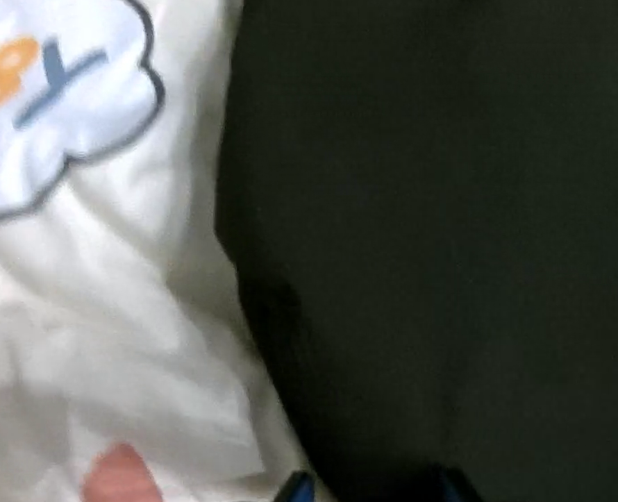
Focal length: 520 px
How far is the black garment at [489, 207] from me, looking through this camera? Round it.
18 centimeters.
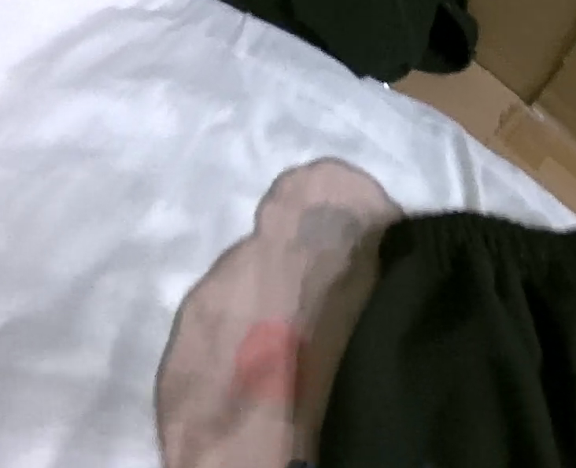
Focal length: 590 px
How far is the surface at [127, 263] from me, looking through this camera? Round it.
24 centimeters.
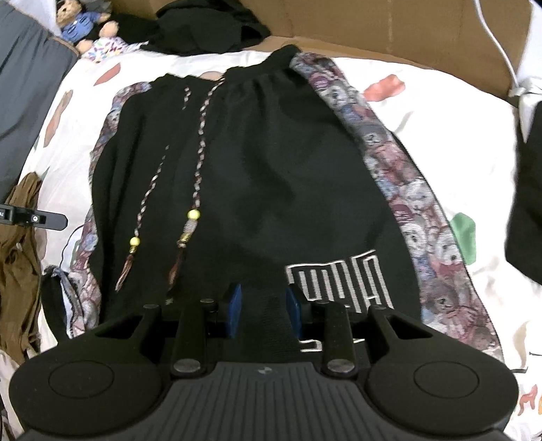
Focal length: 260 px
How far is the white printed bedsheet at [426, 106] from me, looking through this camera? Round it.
28 centimeters.
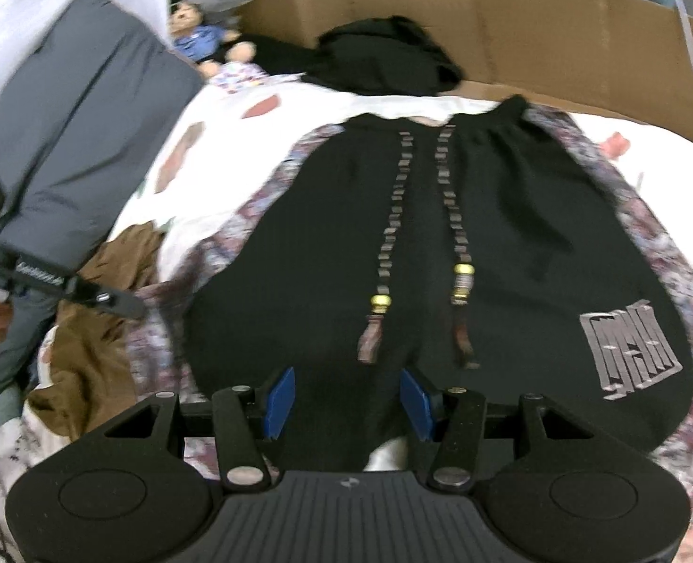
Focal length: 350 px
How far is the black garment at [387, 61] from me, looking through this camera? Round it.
53 centimeters.
